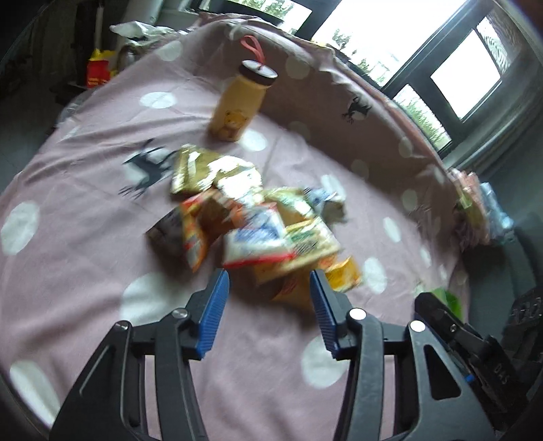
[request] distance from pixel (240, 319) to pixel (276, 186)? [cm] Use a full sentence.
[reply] The 3D distance between pixel (240, 319) and pixel (276, 186) comes to 20.6 cm.
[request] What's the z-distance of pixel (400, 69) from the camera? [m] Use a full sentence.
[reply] The range from the camera to pixel (400, 69) is 0.768 m.
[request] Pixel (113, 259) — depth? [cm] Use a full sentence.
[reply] From where the picture was taken, pixel (113, 259) is about 15.4 cm away.
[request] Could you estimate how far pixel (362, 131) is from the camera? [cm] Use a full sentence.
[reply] The camera sees pixel (362, 131) at a depth of 49.0 cm.
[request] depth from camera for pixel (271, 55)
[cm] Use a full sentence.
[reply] Along the camera's viewing axis, pixel (271, 55) is 39.2 cm out.
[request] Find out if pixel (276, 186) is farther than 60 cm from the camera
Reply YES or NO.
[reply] NO.
